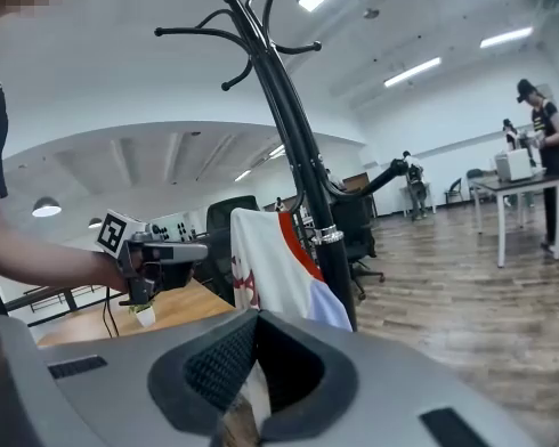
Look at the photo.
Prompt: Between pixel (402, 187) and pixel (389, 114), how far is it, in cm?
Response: ~186.0 cm

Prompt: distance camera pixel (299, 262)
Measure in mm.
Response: ~253 mm

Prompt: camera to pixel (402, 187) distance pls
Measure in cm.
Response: ~398.4 cm

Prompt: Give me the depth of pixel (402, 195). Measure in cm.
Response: ~404.1 cm

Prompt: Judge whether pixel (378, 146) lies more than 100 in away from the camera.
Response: yes

